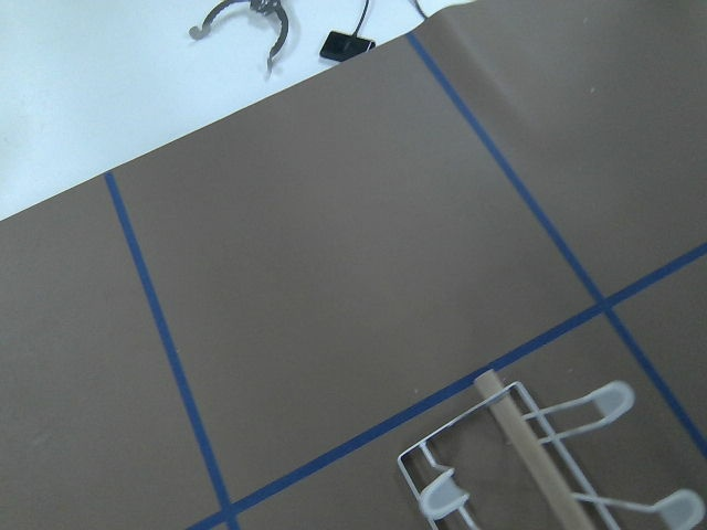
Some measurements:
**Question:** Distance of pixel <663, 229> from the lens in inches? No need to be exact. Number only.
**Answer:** 21

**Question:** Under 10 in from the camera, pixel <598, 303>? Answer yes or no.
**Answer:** no

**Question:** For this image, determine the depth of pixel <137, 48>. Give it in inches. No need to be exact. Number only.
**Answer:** 32

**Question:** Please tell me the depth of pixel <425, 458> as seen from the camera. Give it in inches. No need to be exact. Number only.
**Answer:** 18

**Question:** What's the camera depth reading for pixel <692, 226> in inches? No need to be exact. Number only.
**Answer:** 21

